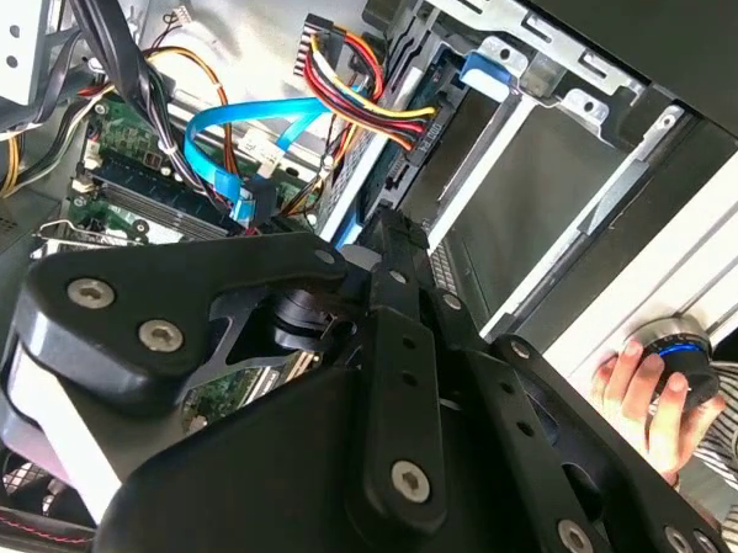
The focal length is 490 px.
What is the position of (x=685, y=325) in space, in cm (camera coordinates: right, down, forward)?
(27.2, 4.2, 42.1)

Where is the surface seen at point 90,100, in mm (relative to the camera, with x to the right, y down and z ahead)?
(-168, -106, 288)

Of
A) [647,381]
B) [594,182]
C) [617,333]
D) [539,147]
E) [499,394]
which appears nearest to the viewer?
[499,394]

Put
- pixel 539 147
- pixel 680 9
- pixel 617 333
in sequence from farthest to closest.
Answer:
pixel 617 333
pixel 539 147
pixel 680 9

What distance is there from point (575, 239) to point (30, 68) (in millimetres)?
200

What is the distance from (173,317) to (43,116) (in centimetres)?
22.1

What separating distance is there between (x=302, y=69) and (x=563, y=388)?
149mm

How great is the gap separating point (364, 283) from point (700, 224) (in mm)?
369

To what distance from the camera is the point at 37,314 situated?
6.4cm

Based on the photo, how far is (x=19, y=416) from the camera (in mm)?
71

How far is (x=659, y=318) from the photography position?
42.9 cm

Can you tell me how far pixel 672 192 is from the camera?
0.170 m

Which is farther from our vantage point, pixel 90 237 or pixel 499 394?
pixel 90 237

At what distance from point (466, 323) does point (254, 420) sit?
0.066m

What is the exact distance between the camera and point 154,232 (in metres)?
0.353

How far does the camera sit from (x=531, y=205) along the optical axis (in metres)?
0.260

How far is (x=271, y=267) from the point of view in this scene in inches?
3.92

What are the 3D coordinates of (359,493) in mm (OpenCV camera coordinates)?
(-1, 27, 61)

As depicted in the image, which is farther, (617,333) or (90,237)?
(617,333)

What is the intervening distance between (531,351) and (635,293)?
1.133ft

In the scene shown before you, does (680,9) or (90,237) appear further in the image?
(90,237)

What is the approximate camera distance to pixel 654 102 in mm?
158

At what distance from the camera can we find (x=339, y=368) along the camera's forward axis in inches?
3.45
